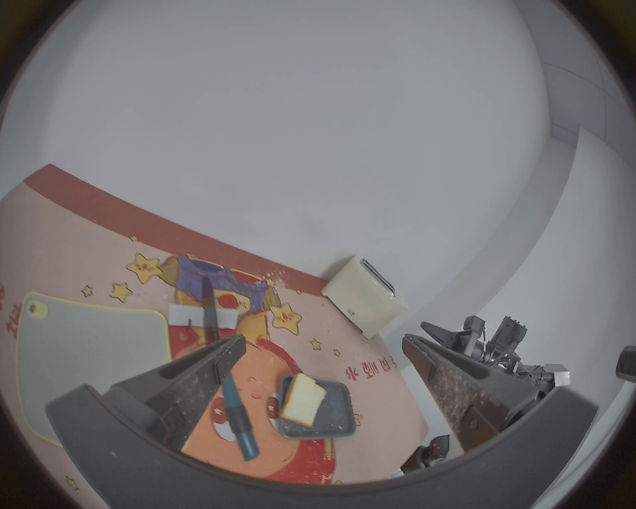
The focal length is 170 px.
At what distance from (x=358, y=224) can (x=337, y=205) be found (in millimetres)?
108

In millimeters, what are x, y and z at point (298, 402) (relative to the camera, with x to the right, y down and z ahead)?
(-32, 227, 216)

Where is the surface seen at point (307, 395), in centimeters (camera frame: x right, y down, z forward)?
(-2.0, 22.8, 23.2)

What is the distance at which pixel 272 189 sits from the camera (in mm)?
389

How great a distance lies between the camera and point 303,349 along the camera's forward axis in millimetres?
343

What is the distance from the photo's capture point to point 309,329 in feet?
1.326

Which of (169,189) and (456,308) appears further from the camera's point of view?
(456,308)

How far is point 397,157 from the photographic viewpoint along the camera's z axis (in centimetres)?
42.5

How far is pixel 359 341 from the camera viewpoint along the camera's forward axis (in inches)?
19.13

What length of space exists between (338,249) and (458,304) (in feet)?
3.027

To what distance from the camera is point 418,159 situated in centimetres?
44.5

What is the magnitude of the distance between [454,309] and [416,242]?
610 millimetres

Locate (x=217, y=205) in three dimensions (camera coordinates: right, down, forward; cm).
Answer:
(-24.4, -11.8, 36.8)

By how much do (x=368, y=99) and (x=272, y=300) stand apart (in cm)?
53.4

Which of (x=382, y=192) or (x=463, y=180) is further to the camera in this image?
(x=463, y=180)

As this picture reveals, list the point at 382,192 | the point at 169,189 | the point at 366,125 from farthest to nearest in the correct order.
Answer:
1. the point at 382,192
2. the point at 366,125
3. the point at 169,189

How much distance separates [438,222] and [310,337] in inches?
27.25

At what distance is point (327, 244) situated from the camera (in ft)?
1.792

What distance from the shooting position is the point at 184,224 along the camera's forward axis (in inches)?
14.32

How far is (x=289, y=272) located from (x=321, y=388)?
0.342m

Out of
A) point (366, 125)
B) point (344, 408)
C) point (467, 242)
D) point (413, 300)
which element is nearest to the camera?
point (344, 408)

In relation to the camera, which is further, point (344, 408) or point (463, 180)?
point (463, 180)

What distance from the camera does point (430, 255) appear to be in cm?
78.7
